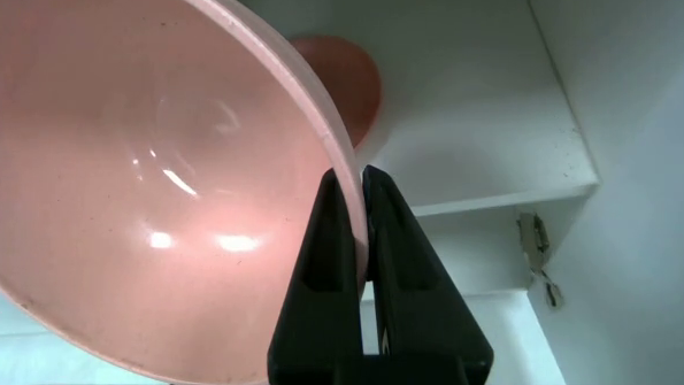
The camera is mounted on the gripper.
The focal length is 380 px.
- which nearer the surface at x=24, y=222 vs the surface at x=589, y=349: the surface at x=24, y=222
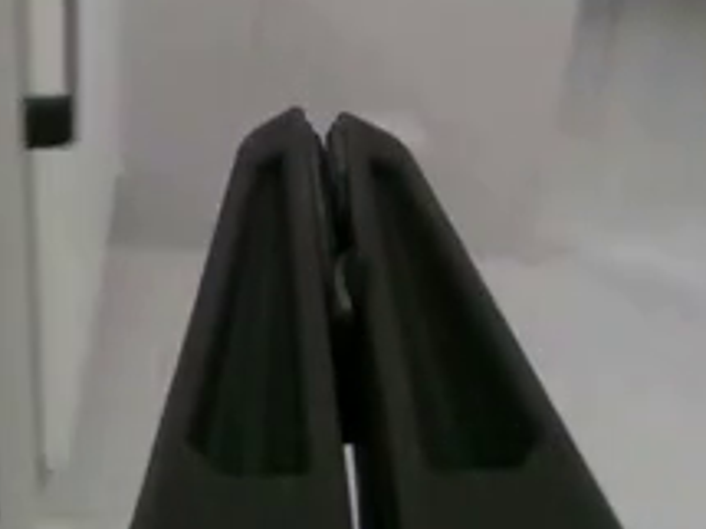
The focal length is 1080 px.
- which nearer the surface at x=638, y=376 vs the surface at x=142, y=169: the surface at x=638, y=376
